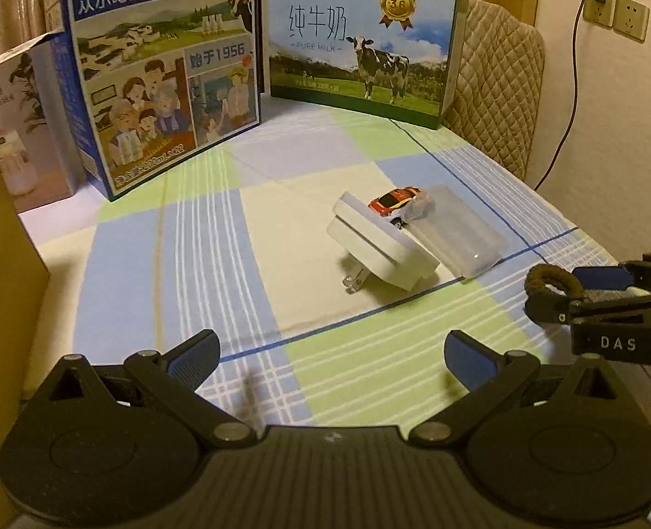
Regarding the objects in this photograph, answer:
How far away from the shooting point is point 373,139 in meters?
0.40

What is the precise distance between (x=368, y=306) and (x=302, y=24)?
41.6 centimetres

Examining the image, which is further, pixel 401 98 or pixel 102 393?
pixel 401 98

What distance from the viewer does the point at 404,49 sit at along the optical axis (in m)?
0.37

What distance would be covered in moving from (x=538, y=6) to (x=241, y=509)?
1.01 m

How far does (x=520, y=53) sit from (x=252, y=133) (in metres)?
0.64

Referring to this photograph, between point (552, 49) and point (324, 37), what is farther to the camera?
point (552, 49)

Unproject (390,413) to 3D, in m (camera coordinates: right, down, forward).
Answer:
(0.034, 0.080, 0.172)

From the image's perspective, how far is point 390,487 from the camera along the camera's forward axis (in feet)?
0.15

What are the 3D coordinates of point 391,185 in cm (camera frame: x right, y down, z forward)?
(6.4, -7.8, 32.7)

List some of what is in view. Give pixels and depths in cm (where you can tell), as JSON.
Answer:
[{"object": "night light", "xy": [378, 249], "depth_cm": 19.3}, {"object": "cardboard box", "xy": [2, 252]}, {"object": "hair tie", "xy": [546, 278]}, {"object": "white box", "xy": [10, 110]}]

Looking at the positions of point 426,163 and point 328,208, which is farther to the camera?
point 426,163

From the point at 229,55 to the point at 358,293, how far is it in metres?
0.30

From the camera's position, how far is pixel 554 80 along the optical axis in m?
0.62

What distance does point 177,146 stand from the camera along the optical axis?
34.1 cm

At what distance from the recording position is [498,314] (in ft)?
0.71

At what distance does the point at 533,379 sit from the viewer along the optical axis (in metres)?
0.08

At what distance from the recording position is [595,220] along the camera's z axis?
650 mm
